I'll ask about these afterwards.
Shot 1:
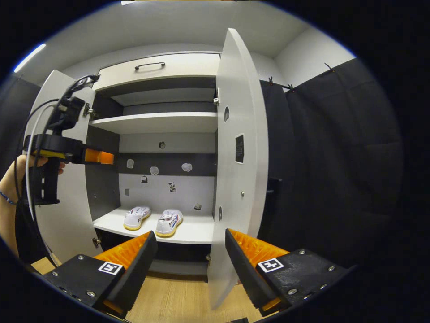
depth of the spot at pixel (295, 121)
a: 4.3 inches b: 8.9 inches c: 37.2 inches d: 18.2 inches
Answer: c
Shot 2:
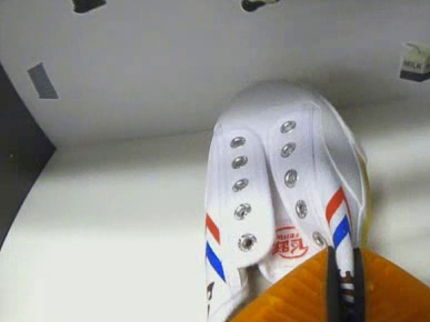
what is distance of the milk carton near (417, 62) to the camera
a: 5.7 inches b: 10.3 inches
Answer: b
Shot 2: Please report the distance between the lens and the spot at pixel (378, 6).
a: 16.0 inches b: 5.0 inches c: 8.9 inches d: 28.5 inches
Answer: c
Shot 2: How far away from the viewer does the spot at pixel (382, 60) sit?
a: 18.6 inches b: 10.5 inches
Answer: b
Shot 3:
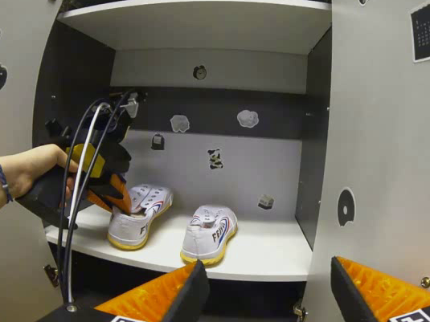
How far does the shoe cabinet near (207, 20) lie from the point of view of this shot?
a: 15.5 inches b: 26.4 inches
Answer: a
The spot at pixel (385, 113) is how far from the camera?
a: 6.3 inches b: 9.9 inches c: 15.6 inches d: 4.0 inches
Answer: a
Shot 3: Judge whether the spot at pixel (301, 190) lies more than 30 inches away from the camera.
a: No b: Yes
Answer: a
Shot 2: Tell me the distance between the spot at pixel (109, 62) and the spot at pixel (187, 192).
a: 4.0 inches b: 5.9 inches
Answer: b
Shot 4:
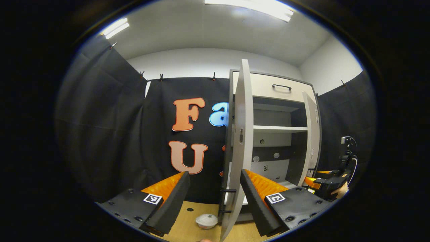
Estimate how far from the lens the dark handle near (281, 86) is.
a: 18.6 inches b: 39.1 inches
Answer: a
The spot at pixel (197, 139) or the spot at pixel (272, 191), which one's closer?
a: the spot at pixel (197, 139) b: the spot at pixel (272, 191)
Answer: b
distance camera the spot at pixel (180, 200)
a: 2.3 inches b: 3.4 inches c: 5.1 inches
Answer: b
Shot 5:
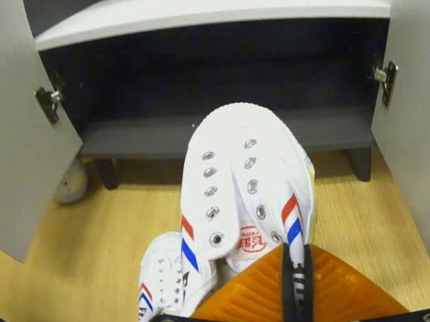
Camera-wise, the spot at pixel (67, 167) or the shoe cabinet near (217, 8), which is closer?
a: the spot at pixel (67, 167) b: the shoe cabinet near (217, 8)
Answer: b
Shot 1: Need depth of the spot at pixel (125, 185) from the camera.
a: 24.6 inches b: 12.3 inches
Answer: a
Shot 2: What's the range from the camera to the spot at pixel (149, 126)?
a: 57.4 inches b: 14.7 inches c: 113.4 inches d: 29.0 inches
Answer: b
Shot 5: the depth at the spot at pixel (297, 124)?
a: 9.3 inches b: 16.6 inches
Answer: b
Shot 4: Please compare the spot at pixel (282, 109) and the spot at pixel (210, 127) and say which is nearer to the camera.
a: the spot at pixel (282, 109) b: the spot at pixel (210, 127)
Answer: a
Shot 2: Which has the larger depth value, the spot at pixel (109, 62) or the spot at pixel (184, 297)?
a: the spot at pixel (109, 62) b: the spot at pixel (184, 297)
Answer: a
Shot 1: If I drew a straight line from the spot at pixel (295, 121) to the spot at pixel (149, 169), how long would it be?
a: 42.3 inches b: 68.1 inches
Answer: a
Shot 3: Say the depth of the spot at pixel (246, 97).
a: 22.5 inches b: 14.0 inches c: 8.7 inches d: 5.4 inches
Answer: a
